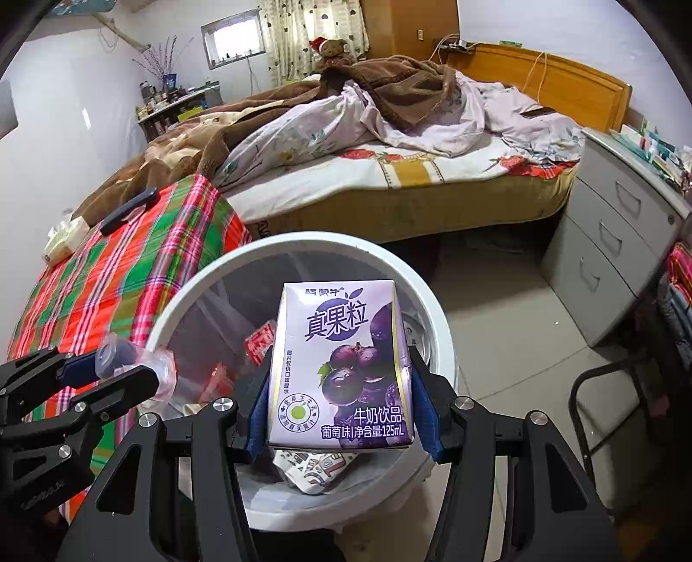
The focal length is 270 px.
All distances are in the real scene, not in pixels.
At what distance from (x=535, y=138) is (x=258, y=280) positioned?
94.0cm

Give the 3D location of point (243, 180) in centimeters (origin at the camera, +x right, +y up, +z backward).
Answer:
(-23.7, 26.1, -59.0)

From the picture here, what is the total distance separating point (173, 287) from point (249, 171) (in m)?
0.43

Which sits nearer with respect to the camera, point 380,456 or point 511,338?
point 380,456

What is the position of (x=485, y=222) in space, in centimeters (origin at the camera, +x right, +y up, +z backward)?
(39.1, 17.2, -62.4)

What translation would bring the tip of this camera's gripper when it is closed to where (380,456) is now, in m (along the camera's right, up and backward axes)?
(0.026, -0.074, -0.017)

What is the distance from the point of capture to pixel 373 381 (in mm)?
86

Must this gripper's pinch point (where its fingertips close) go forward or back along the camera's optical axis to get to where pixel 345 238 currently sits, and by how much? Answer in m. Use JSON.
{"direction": "forward", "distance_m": 0.102}

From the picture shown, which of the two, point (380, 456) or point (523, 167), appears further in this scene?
point (523, 167)

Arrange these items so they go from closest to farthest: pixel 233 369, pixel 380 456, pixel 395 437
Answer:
pixel 395 437
pixel 380 456
pixel 233 369

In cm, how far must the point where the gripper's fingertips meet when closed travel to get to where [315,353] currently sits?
3.9

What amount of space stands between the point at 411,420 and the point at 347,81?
923 mm

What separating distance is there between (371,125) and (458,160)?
0.27 metres

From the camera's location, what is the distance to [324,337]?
0.318 feet

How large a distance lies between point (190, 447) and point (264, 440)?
0.085 feet

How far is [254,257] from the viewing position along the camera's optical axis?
244 mm

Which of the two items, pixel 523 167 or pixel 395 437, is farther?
pixel 523 167

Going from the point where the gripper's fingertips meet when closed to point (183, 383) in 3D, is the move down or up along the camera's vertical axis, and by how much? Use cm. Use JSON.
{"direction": "down", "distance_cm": 5.1}

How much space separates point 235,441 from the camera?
63 millimetres

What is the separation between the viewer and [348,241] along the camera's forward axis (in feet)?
0.75

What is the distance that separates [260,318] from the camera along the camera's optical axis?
286 millimetres

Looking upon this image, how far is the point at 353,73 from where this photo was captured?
0.65 metres

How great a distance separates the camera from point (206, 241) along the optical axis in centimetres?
35.4

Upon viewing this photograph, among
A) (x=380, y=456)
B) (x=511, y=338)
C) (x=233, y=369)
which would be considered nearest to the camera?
(x=380, y=456)

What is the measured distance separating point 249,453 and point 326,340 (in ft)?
0.16

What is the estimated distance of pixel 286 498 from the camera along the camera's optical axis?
0.427 feet

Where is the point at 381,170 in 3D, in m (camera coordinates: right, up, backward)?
(0.097, 0.265, -0.563)
